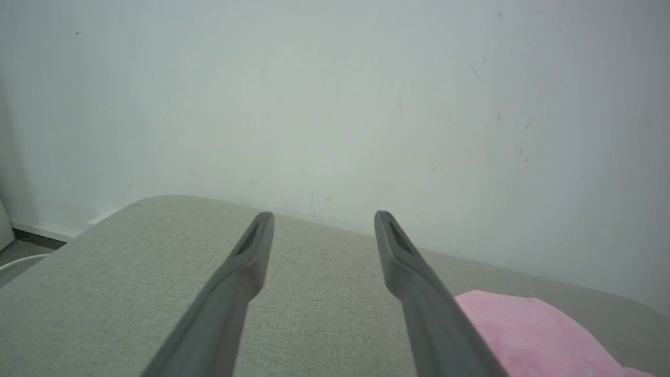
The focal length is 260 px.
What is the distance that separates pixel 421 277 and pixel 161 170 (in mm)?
664

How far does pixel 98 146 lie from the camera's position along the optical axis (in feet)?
1.87

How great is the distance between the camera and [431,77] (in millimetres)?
475

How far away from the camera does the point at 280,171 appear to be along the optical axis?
22.48 inches

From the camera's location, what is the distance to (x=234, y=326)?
0.213 ft

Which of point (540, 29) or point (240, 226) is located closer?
point (240, 226)

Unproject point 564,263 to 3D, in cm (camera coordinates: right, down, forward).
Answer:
(58.7, 20.5, 63.1)

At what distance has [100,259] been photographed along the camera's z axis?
0.931 ft

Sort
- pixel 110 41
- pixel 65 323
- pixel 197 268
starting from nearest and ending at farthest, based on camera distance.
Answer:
pixel 65 323 < pixel 197 268 < pixel 110 41

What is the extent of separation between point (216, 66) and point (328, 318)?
0.47 m

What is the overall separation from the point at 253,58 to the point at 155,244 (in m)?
0.35

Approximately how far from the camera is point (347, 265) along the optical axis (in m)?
0.35

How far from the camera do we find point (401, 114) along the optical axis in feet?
1.66

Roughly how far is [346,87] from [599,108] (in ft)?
1.62

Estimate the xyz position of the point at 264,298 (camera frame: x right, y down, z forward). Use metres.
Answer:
(-0.073, 0.123, 0.272)

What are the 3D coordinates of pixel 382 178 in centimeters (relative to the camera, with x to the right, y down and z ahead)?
(10.7, -0.8, 56.3)

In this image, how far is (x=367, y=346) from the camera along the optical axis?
246mm

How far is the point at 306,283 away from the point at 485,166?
17.68 inches

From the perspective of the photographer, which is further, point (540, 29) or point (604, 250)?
point (604, 250)

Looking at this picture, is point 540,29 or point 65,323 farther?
point 540,29

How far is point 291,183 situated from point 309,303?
337 mm

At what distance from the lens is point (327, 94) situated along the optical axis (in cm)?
49.8

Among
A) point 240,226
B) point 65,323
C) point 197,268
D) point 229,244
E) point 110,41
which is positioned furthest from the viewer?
point 110,41
